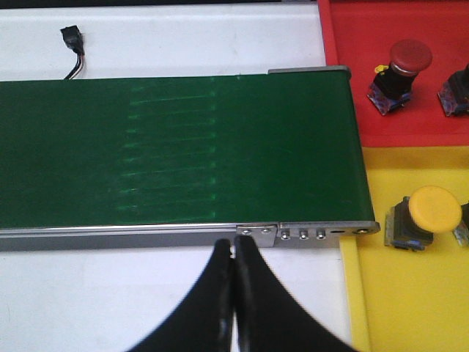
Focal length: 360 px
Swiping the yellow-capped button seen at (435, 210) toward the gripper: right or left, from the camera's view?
left

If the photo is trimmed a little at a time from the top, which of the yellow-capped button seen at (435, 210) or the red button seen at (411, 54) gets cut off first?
the red button

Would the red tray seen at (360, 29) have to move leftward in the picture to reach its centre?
yes

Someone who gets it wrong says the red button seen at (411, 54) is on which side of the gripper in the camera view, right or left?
left

